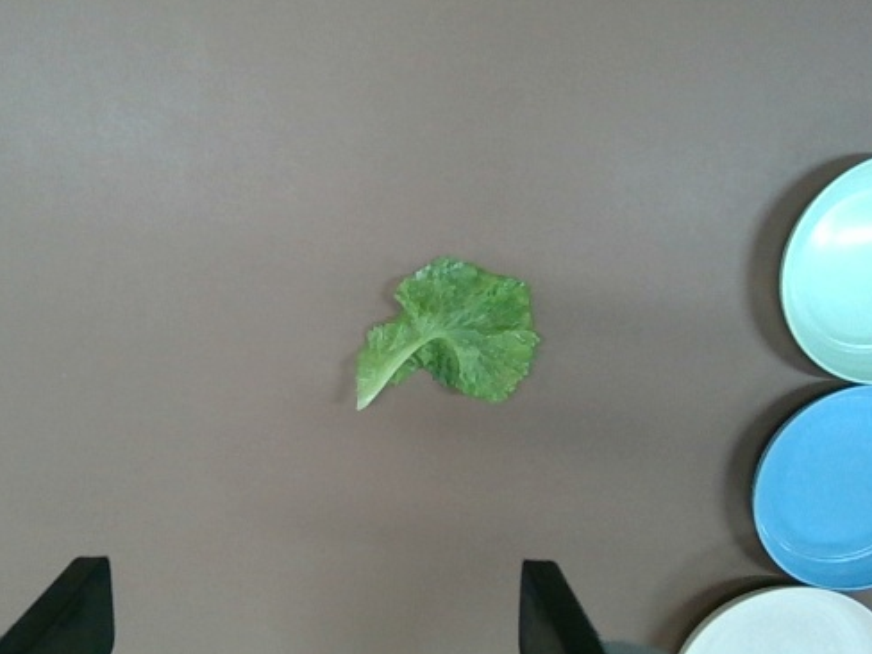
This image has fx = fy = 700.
The horizontal offset in the image from the tool tip to the lettuce is 0.098 meters to the right.
Along the gripper's pointing direction, the lettuce lies ahead of the fingertips by 0.429 meters.
For pointing at the lettuce, the required shift in the wrist image is up.
